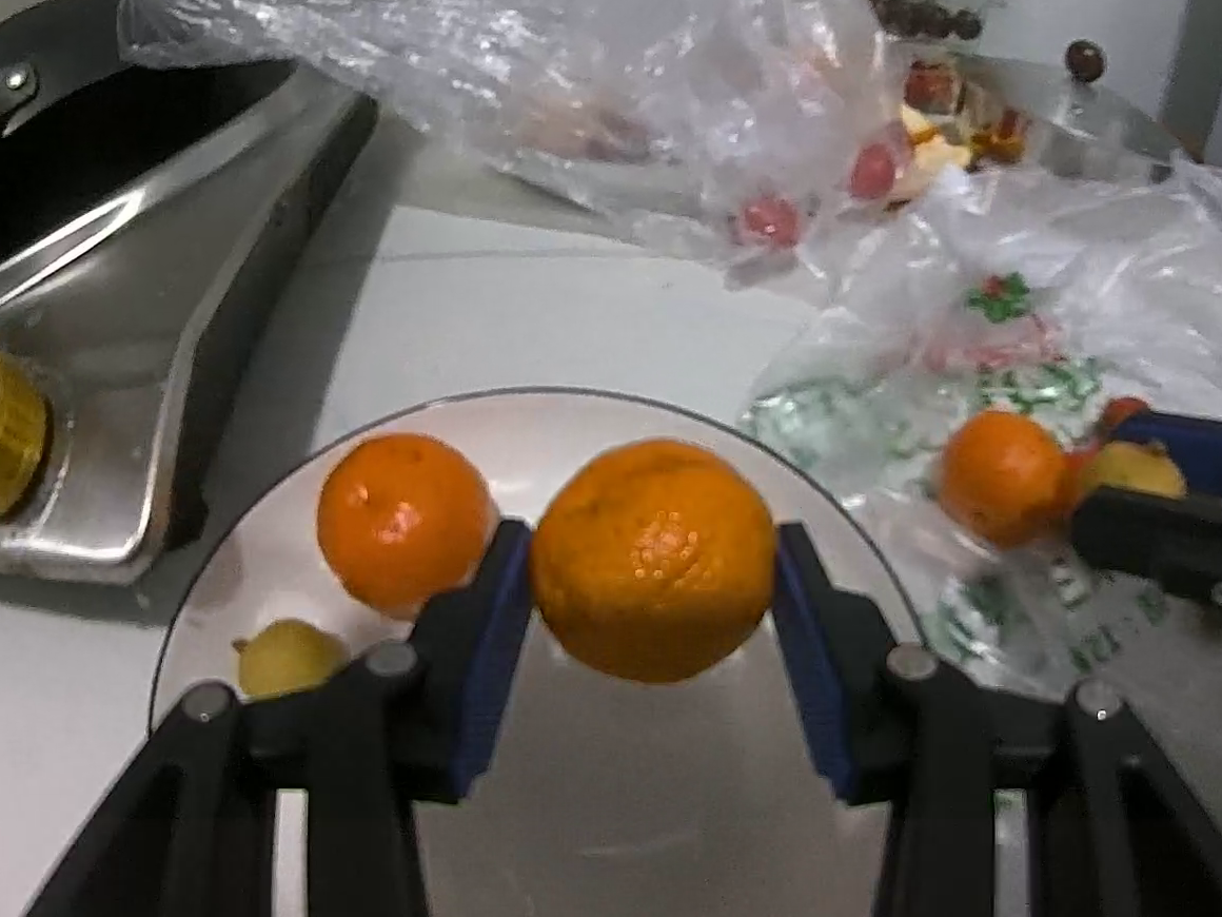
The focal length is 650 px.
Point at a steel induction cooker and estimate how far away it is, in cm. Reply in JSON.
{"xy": [150, 304], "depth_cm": 13.6}
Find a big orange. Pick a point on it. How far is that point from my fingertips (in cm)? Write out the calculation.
Where the fingertips would meet: at (645, 547), depth ≈ 13.1 cm
Big orange: at (652, 551), depth ≈ 9.6 cm
Ahead = object depth - fingertip depth = 9.6 - 13.1 = -3.5 cm
Right of the fingertips ≈ 0.1 cm
Down from the fingertips ≈ -0.8 cm
Straight-line distance = √(ahead² + right² + down²) = √((-3.5)² + 0.1² + (-0.8)²) = 3.6 cm
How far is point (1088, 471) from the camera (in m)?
0.115
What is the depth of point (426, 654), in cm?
7.9
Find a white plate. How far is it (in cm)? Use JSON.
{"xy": [652, 889], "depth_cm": 10.6}
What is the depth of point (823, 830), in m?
0.109
